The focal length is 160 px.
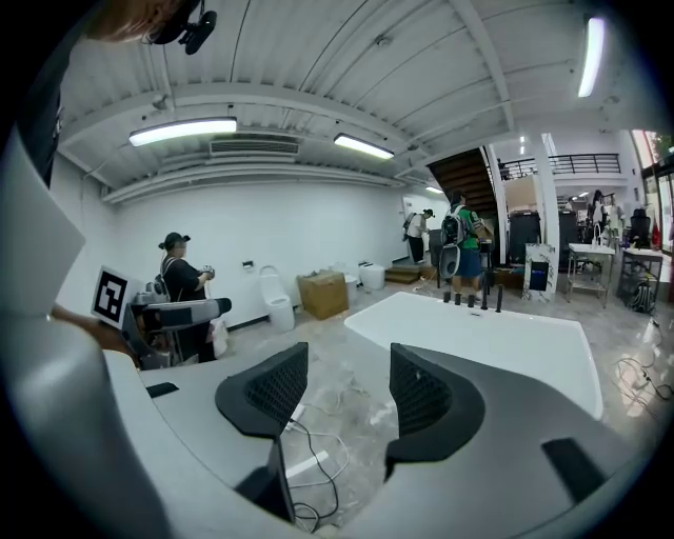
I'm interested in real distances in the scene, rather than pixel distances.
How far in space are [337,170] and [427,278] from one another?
3093 mm

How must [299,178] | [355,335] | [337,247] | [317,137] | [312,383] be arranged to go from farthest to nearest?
1. [337,247]
2. [299,178]
3. [317,137]
4. [312,383]
5. [355,335]

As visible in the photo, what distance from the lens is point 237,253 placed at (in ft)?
7.811

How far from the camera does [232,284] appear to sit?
7.695 feet

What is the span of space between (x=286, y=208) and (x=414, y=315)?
2.795m

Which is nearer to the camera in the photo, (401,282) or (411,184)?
(401,282)

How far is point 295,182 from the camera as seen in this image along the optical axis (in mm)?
2867

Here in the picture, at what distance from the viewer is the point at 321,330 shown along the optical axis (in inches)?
83.72

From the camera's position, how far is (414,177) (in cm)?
379.2

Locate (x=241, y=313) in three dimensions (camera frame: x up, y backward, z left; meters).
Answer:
(-0.771, -2.444, 1.815)

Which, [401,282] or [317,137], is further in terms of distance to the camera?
[401,282]

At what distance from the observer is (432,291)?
2852mm

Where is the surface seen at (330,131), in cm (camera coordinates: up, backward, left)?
(213.2, -198.9, 23.5)

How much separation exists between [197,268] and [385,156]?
368.1 cm

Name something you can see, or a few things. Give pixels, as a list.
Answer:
- tub [495,343]

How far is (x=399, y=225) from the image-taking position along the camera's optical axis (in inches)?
186.48

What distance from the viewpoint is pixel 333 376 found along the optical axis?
1271 millimetres

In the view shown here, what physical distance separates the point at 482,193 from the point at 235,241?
561.7 centimetres
